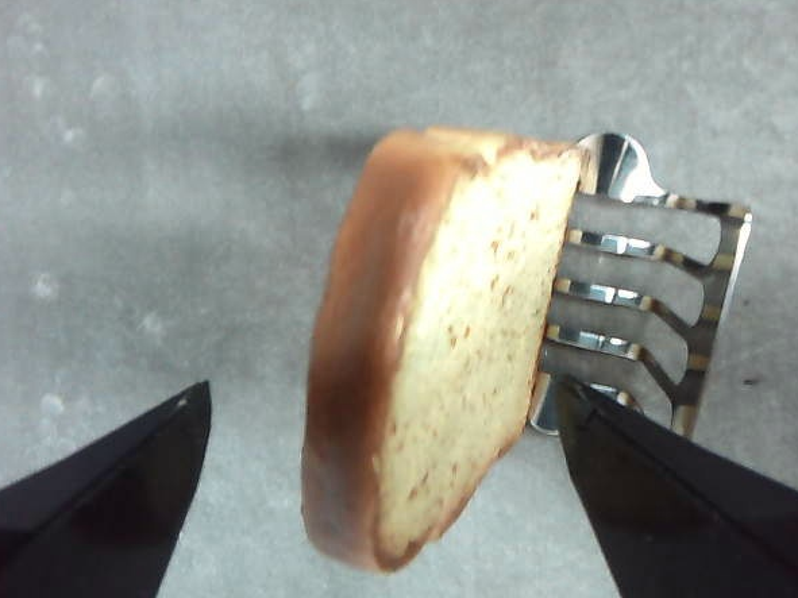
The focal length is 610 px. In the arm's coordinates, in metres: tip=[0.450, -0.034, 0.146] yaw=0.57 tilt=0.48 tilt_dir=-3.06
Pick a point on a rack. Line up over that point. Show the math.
Rack: at (644, 294)
Going straight down, the gripper lands at: (383, 398)
Offset right in the image ≈ 0.047 m
Offset up in the image ≈ 0.004 m
Image right, in the arm's axes = (cos(yaw), sin(yaw)) = (cos(0.57), sin(0.57)) = (0.842, 0.540)
Image up, in the arm's axes = (-sin(yaw), cos(yaw)) = (-0.540, 0.842)
Move = offset right × image right + offset up × image up = 0.047 × (0.842, 0.540) + 0.004 × (-0.540, 0.842) = (0.037, 0.029) m
New position = tip + move = (0.450, -0.034) + (0.037, 0.029) = (0.487, -0.005) m
Distance to move = √(0.037² + 0.029²) = 0.047 m
Already lined up (within 0.02 m)? 0.047 ≥ 0.02, so no
